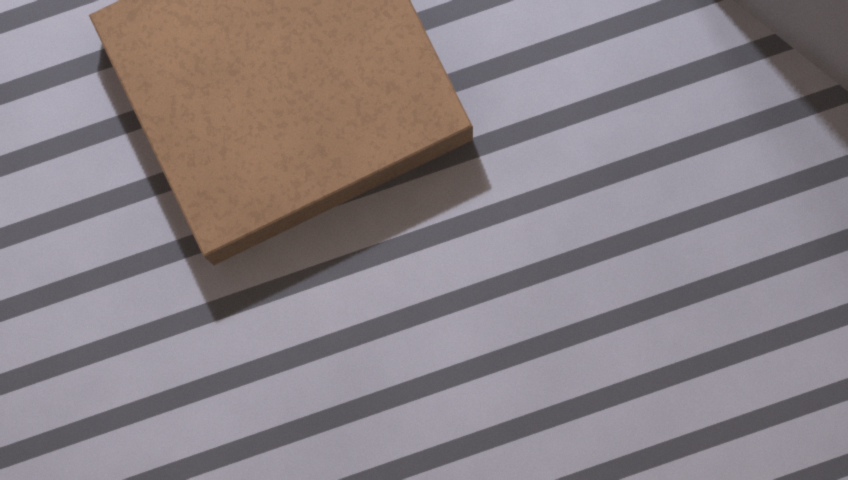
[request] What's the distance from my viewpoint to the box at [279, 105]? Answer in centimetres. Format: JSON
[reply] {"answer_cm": 93.2}
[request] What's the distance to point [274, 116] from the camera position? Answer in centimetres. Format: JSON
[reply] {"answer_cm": 93.1}
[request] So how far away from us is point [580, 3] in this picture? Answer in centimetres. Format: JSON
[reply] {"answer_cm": 97.1}
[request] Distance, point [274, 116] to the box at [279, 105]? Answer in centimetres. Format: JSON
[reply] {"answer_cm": 0.5}
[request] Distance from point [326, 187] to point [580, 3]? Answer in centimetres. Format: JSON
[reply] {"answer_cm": 14.2}
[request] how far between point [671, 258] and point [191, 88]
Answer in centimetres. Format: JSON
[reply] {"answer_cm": 21.5}
